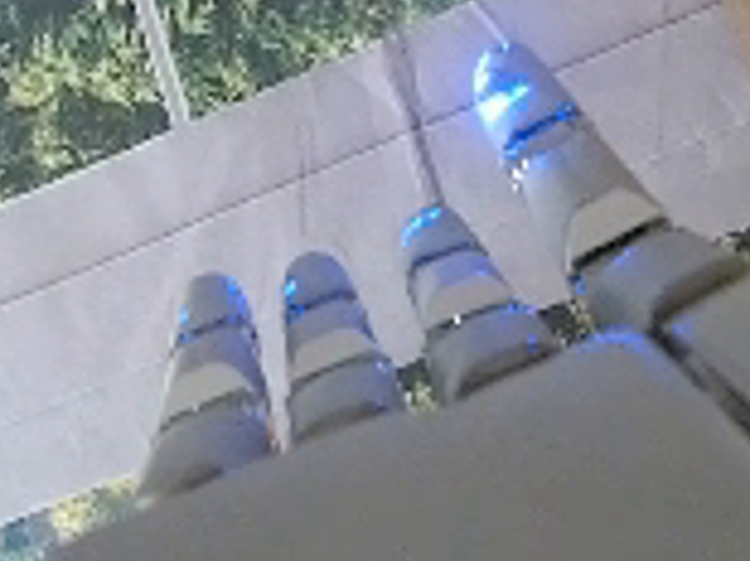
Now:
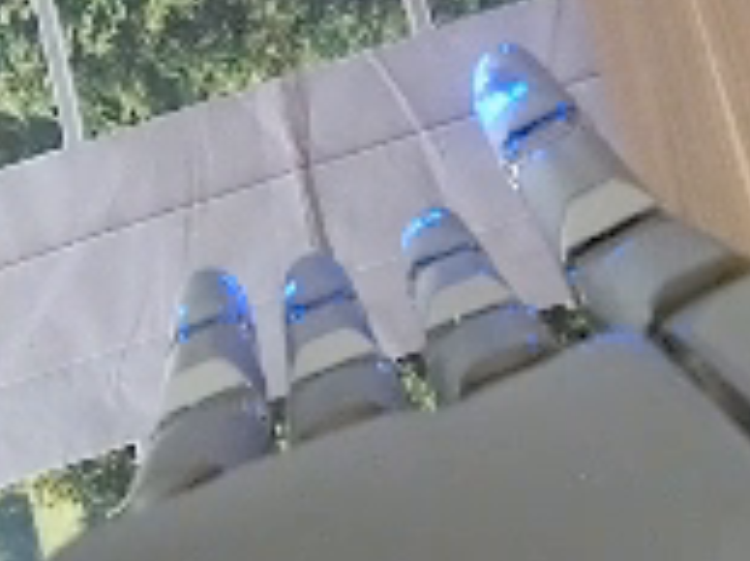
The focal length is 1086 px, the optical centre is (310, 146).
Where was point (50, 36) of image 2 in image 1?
[148, 19]
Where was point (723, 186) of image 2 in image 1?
out of view
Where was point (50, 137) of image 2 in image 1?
[157, 121]
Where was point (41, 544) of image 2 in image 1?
hidden
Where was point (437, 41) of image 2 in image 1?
out of view
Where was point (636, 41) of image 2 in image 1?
out of view
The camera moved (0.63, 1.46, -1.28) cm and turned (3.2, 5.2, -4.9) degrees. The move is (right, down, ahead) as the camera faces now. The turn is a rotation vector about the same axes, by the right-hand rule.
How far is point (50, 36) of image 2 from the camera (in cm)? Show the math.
Match in image 1: (148, 19)
Lens distortion: small, but non-square pixels can throw off triangulation
Depth by eye ≈ 59.6 cm
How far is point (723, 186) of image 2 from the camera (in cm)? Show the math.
Match in image 1: out of view, so can't triangulate
Depth by eye ≈ 41.8 cm
